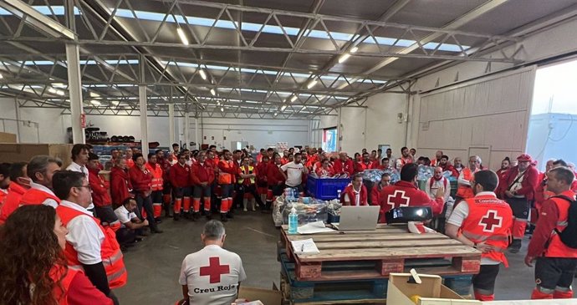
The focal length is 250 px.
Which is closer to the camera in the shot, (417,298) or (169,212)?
(417,298)

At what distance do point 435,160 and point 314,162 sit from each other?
405 cm

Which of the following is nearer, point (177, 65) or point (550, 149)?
point (550, 149)

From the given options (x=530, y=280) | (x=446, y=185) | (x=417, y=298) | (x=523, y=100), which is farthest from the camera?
(x=523, y=100)

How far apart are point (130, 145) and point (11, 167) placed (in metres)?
10.6

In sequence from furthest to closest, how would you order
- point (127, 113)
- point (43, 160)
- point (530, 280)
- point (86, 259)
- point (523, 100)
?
point (127, 113) > point (523, 100) > point (530, 280) > point (43, 160) > point (86, 259)

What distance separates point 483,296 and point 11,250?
3.52m

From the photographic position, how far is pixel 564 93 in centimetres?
605

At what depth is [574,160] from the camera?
6309 mm

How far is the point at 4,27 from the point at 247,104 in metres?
13.7

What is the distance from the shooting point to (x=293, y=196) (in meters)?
5.57

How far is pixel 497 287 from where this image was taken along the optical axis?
140 inches

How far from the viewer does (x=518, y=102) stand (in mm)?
6484

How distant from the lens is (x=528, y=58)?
21.0 feet

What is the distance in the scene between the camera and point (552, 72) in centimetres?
609

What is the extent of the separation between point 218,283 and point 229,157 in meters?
5.21

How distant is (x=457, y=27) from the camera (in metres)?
6.25

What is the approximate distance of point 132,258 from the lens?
4293 millimetres

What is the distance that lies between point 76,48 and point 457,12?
8.54m

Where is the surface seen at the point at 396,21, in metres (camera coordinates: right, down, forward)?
(2.74, -3.32, 6.30)

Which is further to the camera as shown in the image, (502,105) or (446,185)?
(502,105)

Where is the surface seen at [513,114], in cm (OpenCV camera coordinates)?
(597, -102, 659)

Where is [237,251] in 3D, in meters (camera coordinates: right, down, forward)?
(-0.94, 1.85, 4.62)
